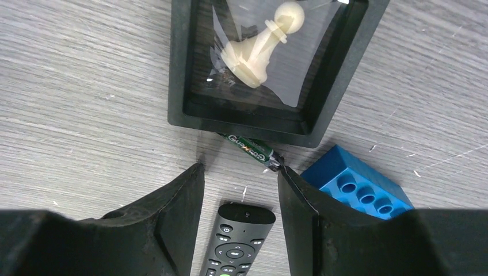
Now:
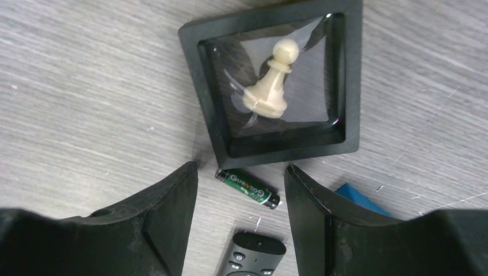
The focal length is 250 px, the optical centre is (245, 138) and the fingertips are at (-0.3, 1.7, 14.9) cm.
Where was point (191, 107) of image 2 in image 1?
[153, 67]
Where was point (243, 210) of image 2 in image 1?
[227, 181]
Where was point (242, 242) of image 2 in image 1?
[229, 214]
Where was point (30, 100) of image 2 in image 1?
out of view
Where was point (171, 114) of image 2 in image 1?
[131, 78]
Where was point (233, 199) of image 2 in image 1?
[215, 170]
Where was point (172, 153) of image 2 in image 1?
[140, 123]
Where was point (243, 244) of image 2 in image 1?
[230, 216]
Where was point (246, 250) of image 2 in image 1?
[233, 222]
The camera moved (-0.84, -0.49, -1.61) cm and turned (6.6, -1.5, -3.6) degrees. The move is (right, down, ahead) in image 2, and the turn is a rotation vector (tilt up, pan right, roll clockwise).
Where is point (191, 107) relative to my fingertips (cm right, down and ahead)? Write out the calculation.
Match in image 1: (153, 67)
Lens distortion: small
With the camera's turn undone = (153, 67) rotated by (-6.6, 1.5, 3.6) degrees = (166, 93)
Parallax in x = 166 - 191 = -25 px
Pixels from centre = 166 - 245 = -79 px
Depth = (focal length × move right - pixels from centre × move ahead) / parallax = (250 × (-0.84) - (-79) × (-1.61)) / (-25) = (-210 - 127.19) / (-25) = -337.19 / (-25) = 13.5 cm
Right of the camera = (x - centre x) × depth / focal length = (191 - 245) × 13.5 / 250 = -2.9 cm
Down from the camera = (y - centre y) × depth / focal length = (107 - 138) × 13.5 / 250 = -1.7 cm
Offset = (right, down, depth) - fingertips = (-2.9, -1.7, 13.5) - (-0.3, 1.7, 14.9) = (-2.6, -3.4, -1.4) cm
Between the fingers? no
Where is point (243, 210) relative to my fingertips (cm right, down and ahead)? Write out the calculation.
Match in image 1: (227, 181)
Lens distortion: small
With the camera's turn undone = (227, 181) rotated by (-6.6, 1.5, 3.6) degrees = (230, 210)
Parallax in x = 230 - 243 = -13 px
Pixels from centre = 230 - 245 = -15 px
Depth = (focal length × move right - pixels from centre × move ahead) / parallax = (250 × (-0.84) - (-15) × (-1.61)) / (-13) = (-210 - 24.15) / (-13) = -234.15 / (-13) = 18.0 cm
Right of the camera = (x - centre x) × depth / focal length = (243 - 245) × 18.0 / 250 = -0.1 cm
Down from the camera = (y - centre y) × depth / focal length = (210 - 138) × 18.0 / 250 = 5.2 cm
Offset = (right, down, depth) - fingertips = (-0.1, 5.2, 18.0) - (-0.3, 1.7, 14.9) = (0.2, 3.5, 3.1) cm
Between the fingers? no
